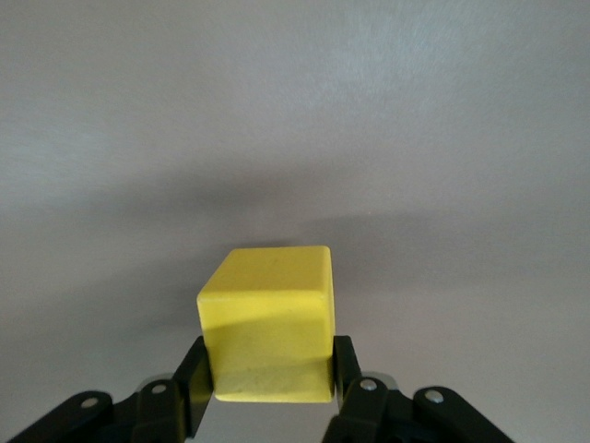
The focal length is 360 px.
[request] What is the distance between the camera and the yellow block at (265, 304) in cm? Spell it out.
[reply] Thirteen centimetres.
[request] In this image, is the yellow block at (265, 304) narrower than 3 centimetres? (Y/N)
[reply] N.
